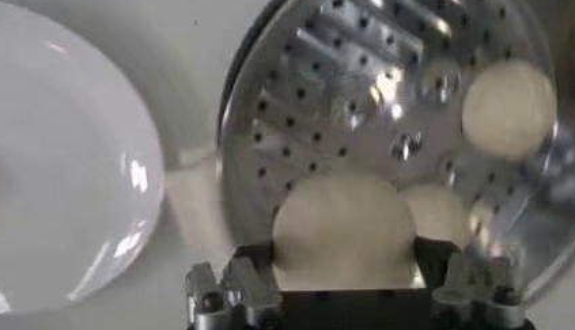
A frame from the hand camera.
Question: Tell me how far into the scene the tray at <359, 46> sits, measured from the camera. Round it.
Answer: Relative to the camera, the tray at <359, 46> sits at a depth of 0.33 metres.

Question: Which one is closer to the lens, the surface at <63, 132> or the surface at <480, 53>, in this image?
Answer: Checking the surface at <63, 132> against the surface at <480, 53>, the one with less depth is the surface at <480, 53>.

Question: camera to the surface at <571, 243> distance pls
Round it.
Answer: The camera is separated from the surface at <571, 243> by 0.34 metres.

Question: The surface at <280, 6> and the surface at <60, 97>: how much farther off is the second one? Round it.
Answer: Depth-wise, the surface at <60, 97> exceeds the surface at <280, 6> by 0.16 metres.

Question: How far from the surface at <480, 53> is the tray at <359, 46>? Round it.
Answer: Going straight from the tray at <359, 46> to the surface at <480, 53> covers 0.10 metres.

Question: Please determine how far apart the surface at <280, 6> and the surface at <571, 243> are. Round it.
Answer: A straight line from the surface at <280, 6> to the surface at <571, 243> would be 0.29 metres long.

